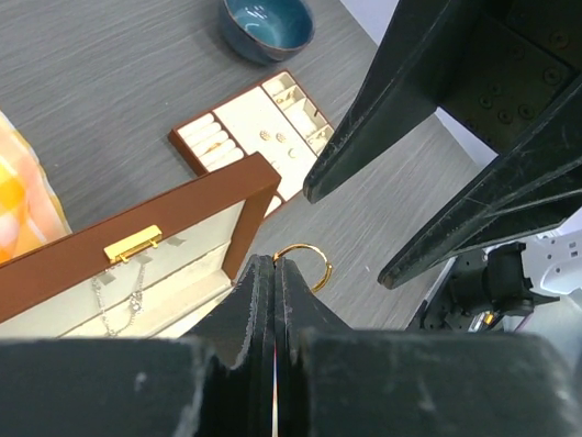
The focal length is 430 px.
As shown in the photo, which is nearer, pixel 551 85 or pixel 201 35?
pixel 551 85

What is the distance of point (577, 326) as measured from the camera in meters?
0.782

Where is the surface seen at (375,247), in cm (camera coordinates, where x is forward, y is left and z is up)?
(62.1, -12.0, -4.2)

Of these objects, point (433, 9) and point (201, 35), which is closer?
point (433, 9)

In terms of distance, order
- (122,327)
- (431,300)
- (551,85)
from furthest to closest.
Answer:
(431,300) > (122,327) > (551,85)

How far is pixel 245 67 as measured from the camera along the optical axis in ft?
2.021

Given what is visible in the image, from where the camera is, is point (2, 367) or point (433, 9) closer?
point (2, 367)

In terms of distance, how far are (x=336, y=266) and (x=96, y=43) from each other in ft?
1.356

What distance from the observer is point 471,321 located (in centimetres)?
64.6

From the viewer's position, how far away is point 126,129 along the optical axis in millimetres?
500

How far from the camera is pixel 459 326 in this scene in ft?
2.080

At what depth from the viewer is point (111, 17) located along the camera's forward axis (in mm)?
538

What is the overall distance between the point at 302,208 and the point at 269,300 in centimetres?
48.3

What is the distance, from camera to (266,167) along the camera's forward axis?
12.15 inches

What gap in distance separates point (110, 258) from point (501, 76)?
0.664 ft

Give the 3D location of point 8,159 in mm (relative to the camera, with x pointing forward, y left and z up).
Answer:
(422, 284, 59)

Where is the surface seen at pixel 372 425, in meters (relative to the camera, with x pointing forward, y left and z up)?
(0.030, -0.006, -0.014)

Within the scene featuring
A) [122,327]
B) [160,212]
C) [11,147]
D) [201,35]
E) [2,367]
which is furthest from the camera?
[201,35]

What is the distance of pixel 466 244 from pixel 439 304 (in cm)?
51.2

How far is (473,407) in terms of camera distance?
3.1 cm

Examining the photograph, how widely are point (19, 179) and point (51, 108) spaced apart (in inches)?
3.71

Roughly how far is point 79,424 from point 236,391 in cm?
2.0

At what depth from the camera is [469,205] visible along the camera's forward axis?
133 mm
